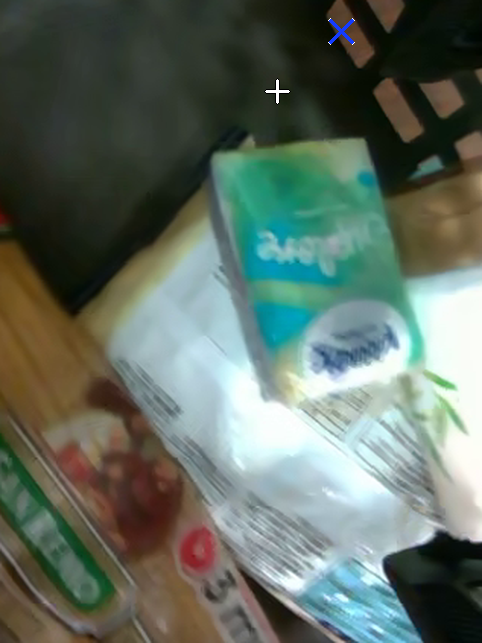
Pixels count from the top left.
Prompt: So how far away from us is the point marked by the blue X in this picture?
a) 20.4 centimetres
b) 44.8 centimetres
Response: a) 20.4 centimetres

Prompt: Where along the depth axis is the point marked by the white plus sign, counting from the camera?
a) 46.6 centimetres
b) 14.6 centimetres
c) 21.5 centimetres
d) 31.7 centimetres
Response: c) 21.5 centimetres

